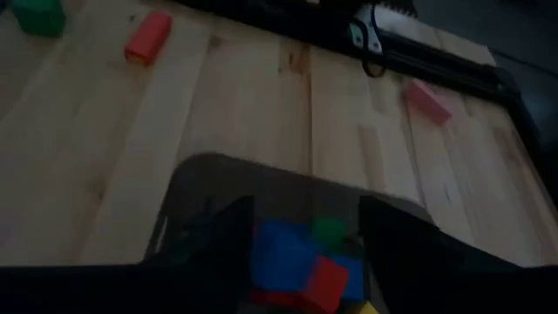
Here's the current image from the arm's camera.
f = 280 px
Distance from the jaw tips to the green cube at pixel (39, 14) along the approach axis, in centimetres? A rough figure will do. Approx. 20 cm.
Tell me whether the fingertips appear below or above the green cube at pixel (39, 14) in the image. Below.
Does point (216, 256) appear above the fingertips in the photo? No.
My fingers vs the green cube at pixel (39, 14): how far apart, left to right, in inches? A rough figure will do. 9 in to the left.
